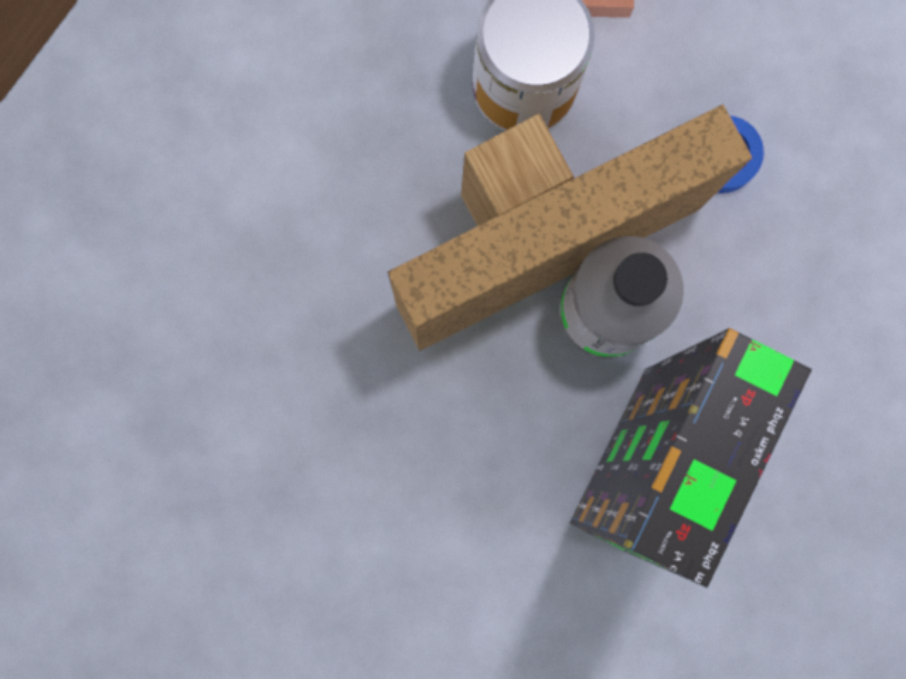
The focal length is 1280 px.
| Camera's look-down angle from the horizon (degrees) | 84 |
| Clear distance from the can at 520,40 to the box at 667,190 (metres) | 0.062 |
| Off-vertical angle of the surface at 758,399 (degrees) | 90 |
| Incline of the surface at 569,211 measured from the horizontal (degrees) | 0 |
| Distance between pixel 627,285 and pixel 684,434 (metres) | 0.137 |
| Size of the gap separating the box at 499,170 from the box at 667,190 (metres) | 0.004 |
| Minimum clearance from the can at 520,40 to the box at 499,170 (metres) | 0.018 |
